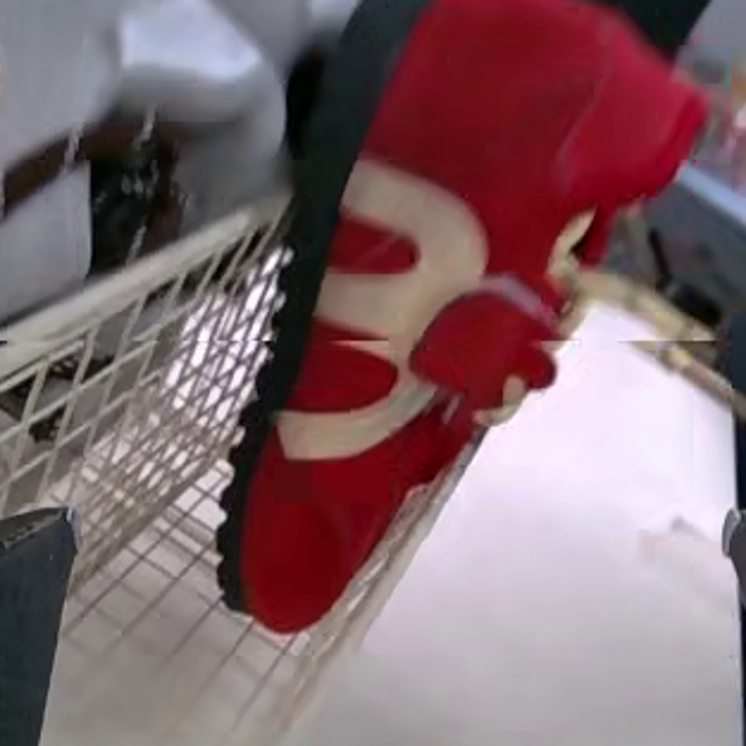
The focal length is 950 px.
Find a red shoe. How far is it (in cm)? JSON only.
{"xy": [494, 108], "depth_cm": 17.5}
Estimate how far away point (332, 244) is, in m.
0.19
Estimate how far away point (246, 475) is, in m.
0.22
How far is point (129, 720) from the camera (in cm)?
26.3
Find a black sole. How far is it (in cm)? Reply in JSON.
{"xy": [356, 72], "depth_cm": 17.6}
